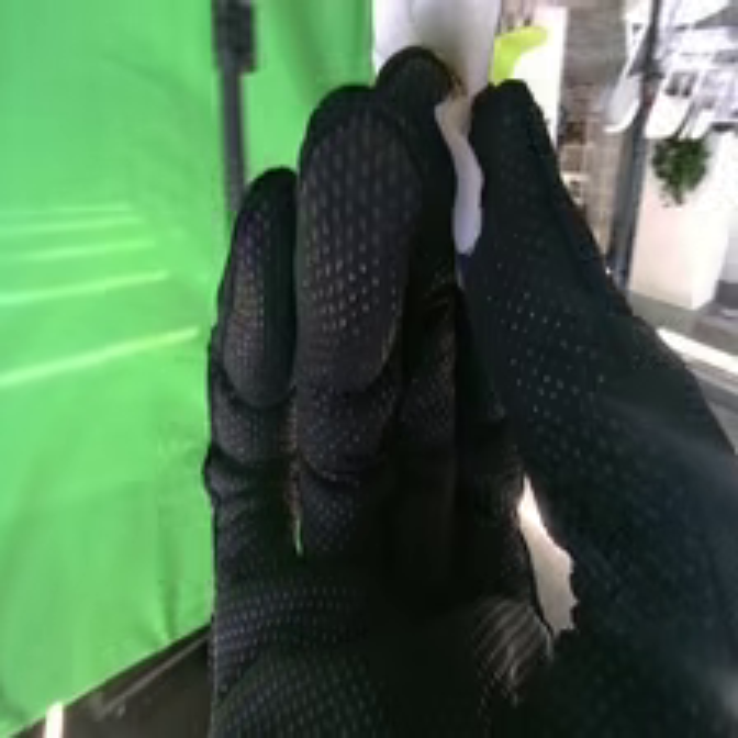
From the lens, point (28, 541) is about 916 mm away.
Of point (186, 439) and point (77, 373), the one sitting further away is point (186, 439).
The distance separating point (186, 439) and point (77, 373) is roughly 283 mm.
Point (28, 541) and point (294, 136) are 914 mm apart.
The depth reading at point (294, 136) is 1131 mm.
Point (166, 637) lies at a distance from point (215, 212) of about 776 mm.
